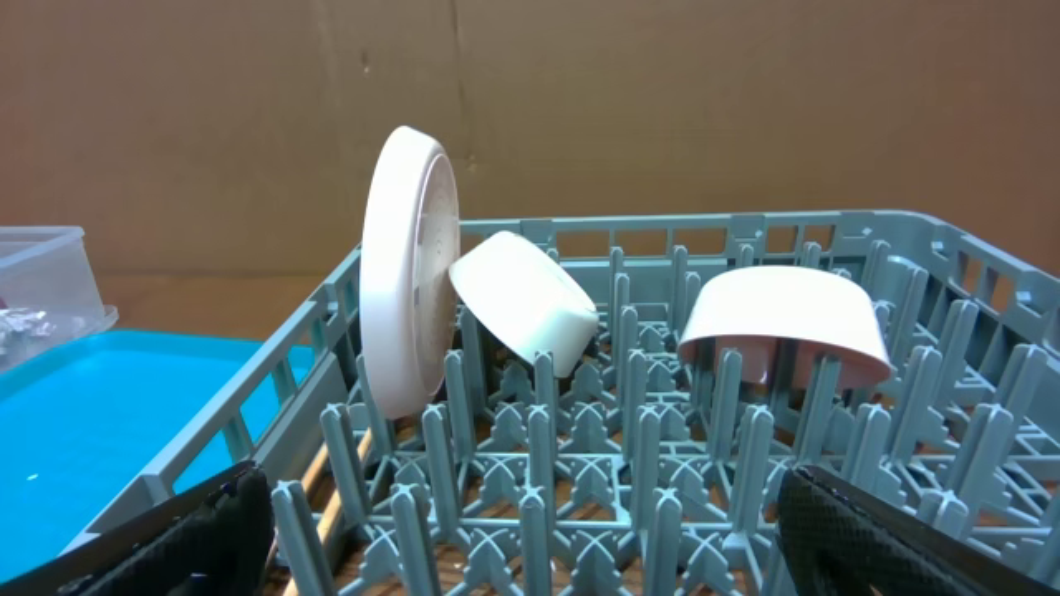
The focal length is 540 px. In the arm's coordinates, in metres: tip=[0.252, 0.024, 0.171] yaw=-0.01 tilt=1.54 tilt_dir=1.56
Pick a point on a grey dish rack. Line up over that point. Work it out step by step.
Grey dish rack: at (981, 370)
Where the gripper would land: below the image
Error right in the image ≈ 0.318 m
Error up in the image ≈ 0.250 m
Image right, in the arm's axes = (cos(yaw), sin(yaw)) = (cos(-0.01), sin(-0.01)) = (1.000, -0.010)
Image up, in the arm's axes = (-sin(yaw), cos(yaw)) = (0.010, 1.000)
Move = error right * image right + error up * image up = 0.318 * (1.000, -0.010) + 0.250 * (0.010, 1.000) = (0.321, 0.247) m
Goal = tip + move = (0.252, 0.024) + (0.321, 0.247) = (0.573, 0.271) m
Length of the move = sqrt(0.321^2 + 0.247^2) = 0.405 m
Lined up already (within 0.02 m)? 0.405 >= 0.02, so no
